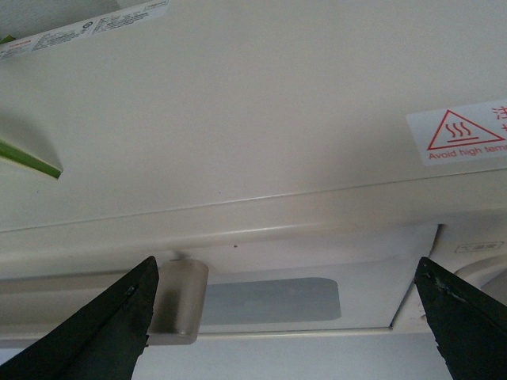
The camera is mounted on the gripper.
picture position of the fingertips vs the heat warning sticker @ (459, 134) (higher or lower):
lower
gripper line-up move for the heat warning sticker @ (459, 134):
right: 54 mm, up: 38 mm
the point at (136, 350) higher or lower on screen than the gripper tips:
lower
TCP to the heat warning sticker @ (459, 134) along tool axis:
15 mm
